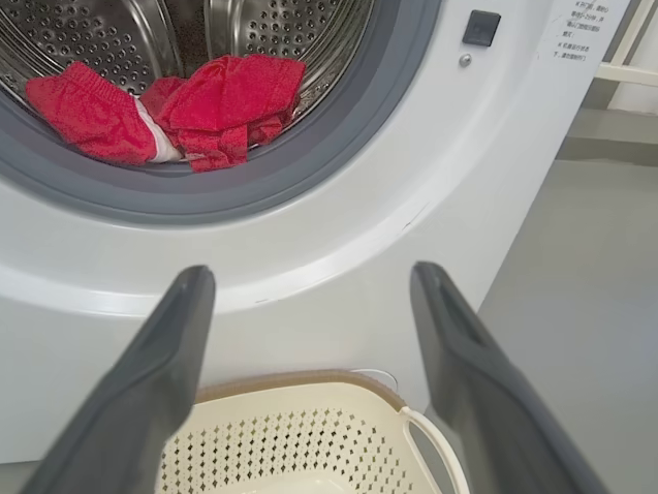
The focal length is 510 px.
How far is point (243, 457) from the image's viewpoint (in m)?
0.512

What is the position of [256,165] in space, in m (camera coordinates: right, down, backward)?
(-0.054, -0.061, -0.377)

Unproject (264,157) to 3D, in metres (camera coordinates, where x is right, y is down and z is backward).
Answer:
(-0.049, -0.069, -0.382)

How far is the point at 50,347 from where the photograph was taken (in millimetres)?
396

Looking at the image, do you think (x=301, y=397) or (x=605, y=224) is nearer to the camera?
(x=301, y=397)

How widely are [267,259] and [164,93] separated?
158 mm

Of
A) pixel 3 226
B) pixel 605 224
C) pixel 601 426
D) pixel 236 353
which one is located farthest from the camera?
pixel 605 224

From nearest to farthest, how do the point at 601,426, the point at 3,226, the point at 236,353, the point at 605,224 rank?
1. the point at 3,226
2. the point at 236,353
3. the point at 601,426
4. the point at 605,224

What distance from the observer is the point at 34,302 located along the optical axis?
1.200 ft

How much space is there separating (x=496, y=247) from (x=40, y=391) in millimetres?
406

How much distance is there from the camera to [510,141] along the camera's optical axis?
15.00 inches

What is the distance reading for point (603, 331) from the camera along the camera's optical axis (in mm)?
833

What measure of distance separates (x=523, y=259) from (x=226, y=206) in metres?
0.702

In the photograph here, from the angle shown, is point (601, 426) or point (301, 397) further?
point (601, 426)

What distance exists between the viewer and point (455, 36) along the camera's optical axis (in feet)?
1.097

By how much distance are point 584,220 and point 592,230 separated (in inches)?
1.21

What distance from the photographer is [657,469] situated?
2.140 feet

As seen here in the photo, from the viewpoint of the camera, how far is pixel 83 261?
1.227 ft

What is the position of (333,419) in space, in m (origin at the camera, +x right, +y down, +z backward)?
(0.004, 0.169, -0.522)

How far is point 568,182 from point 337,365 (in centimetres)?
93.2

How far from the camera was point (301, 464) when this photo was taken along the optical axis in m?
0.542

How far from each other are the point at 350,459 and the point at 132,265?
0.301 meters
